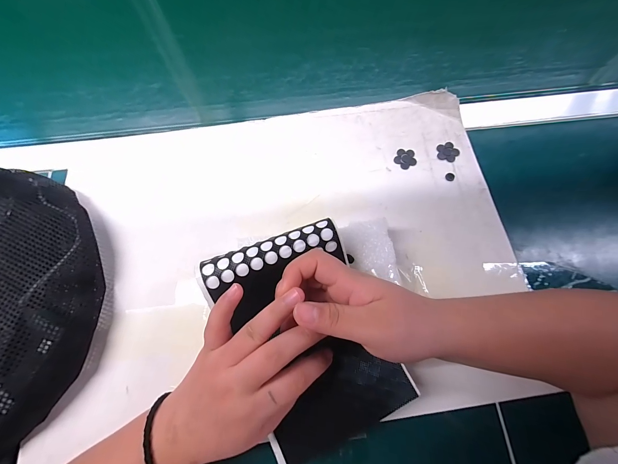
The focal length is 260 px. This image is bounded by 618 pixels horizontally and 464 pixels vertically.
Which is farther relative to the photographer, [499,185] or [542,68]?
[542,68]

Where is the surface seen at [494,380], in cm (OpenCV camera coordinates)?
(16.8, 13.5, 23.8)

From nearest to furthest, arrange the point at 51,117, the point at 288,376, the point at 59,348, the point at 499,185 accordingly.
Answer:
the point at 288,376, the point at 59,348, the point at 499,185, the point at 51,117

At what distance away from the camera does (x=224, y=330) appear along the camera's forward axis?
0.183 metres

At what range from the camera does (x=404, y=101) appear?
0.346 metres

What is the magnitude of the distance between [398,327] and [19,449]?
34.4cm

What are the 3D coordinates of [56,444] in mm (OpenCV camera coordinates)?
(-227, 191, 236)

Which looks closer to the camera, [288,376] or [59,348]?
[288,376]

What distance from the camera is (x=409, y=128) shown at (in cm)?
33.4

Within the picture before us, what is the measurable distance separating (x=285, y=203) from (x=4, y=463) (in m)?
0.339

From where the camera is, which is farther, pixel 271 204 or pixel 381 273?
pixel 271 204

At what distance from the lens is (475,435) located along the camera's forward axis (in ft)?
0.764

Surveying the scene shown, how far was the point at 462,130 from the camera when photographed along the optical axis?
33.1 cm

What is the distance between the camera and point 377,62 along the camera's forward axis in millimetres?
378

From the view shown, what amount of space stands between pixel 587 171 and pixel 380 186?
24.9 centimetres

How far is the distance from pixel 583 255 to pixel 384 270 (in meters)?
0.229

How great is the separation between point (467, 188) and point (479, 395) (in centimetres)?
21.3

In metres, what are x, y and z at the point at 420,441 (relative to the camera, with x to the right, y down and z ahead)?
(0.096, 0.180, 0.226)

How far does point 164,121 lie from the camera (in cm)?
35.4

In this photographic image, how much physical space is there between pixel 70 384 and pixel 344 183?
1.103ft

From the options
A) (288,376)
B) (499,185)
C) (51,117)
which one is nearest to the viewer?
(288,376)

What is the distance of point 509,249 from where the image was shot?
28.4 cm

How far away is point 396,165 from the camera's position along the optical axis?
31.9cm
